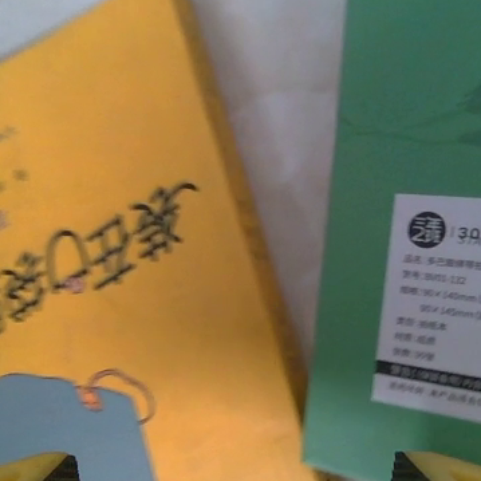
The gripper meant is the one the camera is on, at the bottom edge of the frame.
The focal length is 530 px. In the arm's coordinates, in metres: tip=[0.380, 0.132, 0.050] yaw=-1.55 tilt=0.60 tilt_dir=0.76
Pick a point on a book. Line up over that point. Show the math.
Book: pixel (60, 290)
Spot straight below the gripper: (284, 438)
Error right in the picture: about -0.059 m
Error up in the picture: about 0.032 m
Picture right, in the arm's axes = (cos(yaw), sin(yaw)) = (cos(-1.55), sin(-1.55)) = (0.021, -1.000)
Picture up, in the arm's axes = (-sin(yaw), cos(yaw)) = (1.000, 0.021)
Move = error right * picture right + error up * picture up = -0.059 * (0.021, -1.000) + 0.032 * (1.000, 0.021) = (0.031, 0.060) m
Goal = tip + move = (0.380, 0.132) + (0.031, 0.060) = (0.411, 0.192) m
Length of the move = sqrt(0.031^2 + 0.060^2) = 0.068 m
Already lined up (within 0.02 m)? 0.068 >= 0.02, so no
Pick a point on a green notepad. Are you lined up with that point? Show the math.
Green notepad: pixel (474, 221)
Spot straight below the gripper: (284, 438)
Error right in the picture: about 0.038 m
Error up in the picture: about 0.046 m
Picture right, in the arm's axes = (cos(yaw), sin(yaw)) = (cos(-1.55), sin(-1.55)) = (0.021, -1.000)
Picture up, in the arm's axes = (-sin(yaw), cos(yaw)) = (1.000, 0.021)
Move = error right * picture right + error up * picture up = 0.038 * (0.021, -1.000) + 0.046 * (1.000, 0.021) = (0.047, -0.037) m
Goal = tip + move = (0.380, 0.132) + (0.047, -0.037) = (0.427, 0.095) m
Length of the move = sqrt(0.047^2 + (-0.037)^2) = 0.060 m
Lined up (within 0.02 m)? 0.060 >= 0.02, so no
